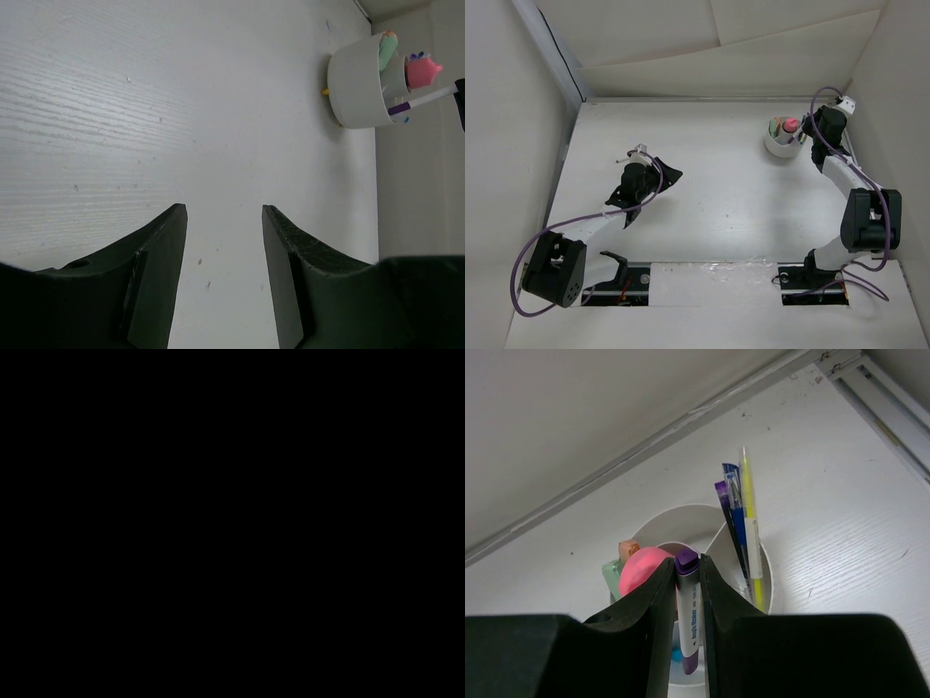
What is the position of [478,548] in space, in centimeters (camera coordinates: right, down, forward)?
(-40.6, 4.4, 52.4)

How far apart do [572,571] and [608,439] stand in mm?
209

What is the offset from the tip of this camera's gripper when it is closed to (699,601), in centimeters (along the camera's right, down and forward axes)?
(0.5, 2.1, 0.3)

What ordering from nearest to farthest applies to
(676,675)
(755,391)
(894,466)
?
(676,675), (894,466), (755,391)

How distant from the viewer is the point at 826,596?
27.8 cm

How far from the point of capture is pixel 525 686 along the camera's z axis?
29mm

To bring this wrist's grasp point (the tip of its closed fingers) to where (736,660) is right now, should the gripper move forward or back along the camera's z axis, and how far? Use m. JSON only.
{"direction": "back", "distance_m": 0.116}

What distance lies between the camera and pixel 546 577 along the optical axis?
0.431 meters

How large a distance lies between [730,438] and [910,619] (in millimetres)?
281

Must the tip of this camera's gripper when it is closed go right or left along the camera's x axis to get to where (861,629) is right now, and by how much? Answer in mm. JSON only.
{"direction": "right", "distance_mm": 24}

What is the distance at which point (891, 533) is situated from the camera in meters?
0.275

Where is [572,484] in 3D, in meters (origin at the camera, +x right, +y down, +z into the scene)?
(-0.220, -0.071, 0.495)

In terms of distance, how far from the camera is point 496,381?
1.059ft

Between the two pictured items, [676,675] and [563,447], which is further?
[563,447]

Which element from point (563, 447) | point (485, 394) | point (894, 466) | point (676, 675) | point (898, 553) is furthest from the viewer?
point (563, 447)

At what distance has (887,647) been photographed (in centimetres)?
3.1

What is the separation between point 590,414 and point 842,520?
352mm

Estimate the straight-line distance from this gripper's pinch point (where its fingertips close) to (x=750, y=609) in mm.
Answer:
70

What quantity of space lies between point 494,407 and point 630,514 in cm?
21.0

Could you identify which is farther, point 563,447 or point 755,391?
point 563,447

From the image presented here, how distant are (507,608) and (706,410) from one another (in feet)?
1.409

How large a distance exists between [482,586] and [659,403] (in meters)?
0.423

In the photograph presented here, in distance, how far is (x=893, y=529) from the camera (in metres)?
0.276

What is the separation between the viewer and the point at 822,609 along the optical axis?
0.275 metres

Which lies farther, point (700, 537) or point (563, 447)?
point (563, 447)

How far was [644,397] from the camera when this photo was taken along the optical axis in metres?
0.407

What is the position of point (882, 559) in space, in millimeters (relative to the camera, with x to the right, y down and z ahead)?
(175, 33, 270)
